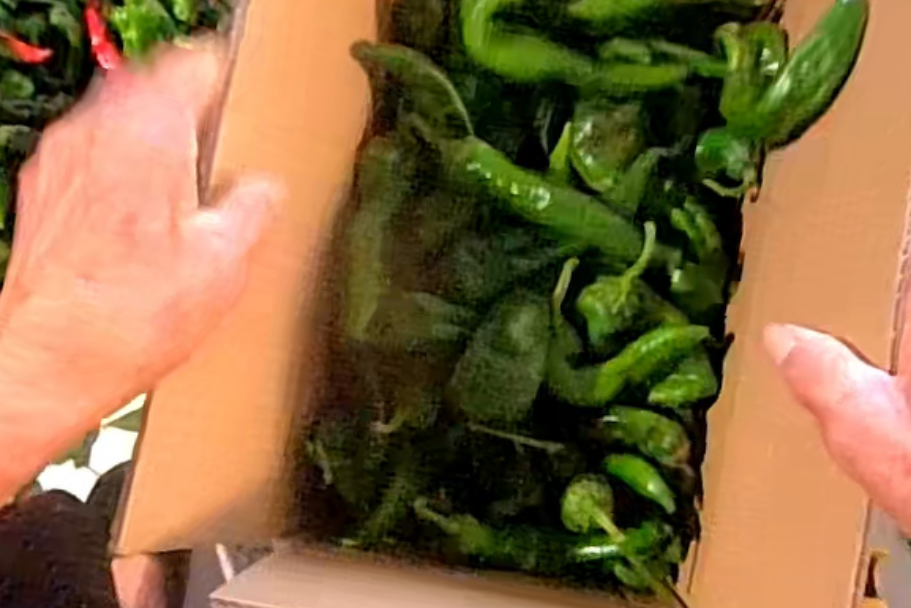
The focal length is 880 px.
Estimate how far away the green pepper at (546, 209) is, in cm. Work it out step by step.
Edges: (449, 150), (638, 254)
Actual size ≈ 9.1 cm
Size in the image = sqrt((638 - 449)^2 + (254 - 150)^2) = 216 px
Distance from the camera = focal length * actual size / size in the image = 880 * 9.1 / 216 = 37.1 cm
